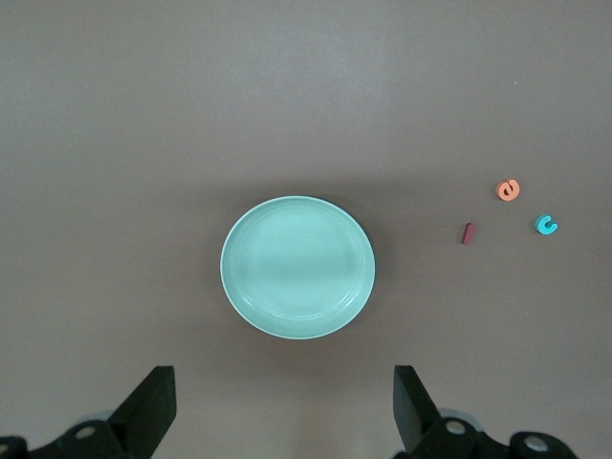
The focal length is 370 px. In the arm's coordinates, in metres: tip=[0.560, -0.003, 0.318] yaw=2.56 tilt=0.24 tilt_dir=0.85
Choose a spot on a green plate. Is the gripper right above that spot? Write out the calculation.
Green plate: at (297, 267)
Going straight down, the gripper lands at: (308, 203)
Error right in the image ≈ -0.016 m
Error up in the image ≈ -0.088 m
Image right, in the arm's axes = (cos(yaw), sin(yaw)) = (cos(2.56), sin(2.56)) = (-0.836, 0.549)
Image up, in the arm's axes = (-sin(yaw), cos(yaw)) = (-0.549, -0.836)
Move = error right × image right + error up × image up = -0.016 × (-0.836, 0.549) + (-0.088) × (-0.549, -0.836) = (0.062, 0.065) m
Target = tip + move = (0.560, -0.003) + (0.062, 0.065) = (0.622, 0.062) m
Distance to move = √(0.062² + 0.065²) = 0.090 m
Lined up (within 0.02 m)? 0.090 ≥ 0.02, so no
